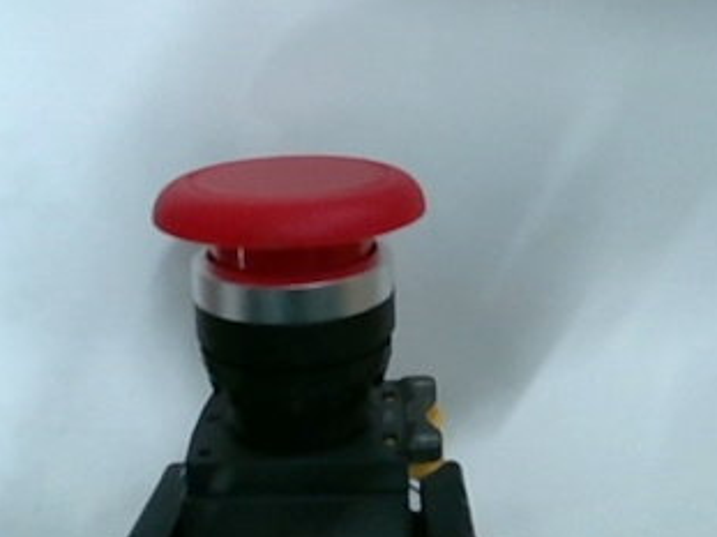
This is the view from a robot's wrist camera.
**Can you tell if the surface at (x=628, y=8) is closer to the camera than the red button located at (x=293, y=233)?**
No.

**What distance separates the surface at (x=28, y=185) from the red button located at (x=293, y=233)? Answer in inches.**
2.9in.

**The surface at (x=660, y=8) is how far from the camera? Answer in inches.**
7.5in.

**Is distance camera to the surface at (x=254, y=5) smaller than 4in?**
No.

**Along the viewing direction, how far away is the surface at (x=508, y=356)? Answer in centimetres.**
22.1cm.

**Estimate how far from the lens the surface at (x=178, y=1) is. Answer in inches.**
6.9in.

